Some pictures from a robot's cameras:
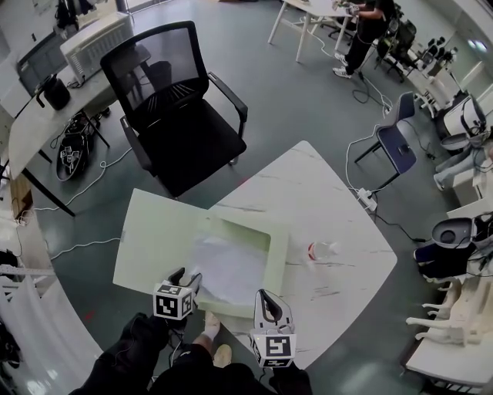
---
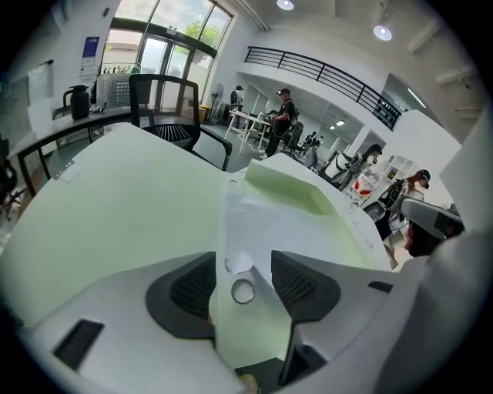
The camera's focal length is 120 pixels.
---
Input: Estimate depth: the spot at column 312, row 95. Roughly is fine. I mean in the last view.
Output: 12 feet.
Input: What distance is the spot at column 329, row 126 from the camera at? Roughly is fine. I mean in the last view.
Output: 16 feet.
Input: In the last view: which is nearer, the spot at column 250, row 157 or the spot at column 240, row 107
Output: The spot at column 250, row 157.
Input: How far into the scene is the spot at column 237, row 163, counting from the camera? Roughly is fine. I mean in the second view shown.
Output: 8 feet.
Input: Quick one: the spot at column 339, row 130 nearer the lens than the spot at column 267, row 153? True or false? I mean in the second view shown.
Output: False.
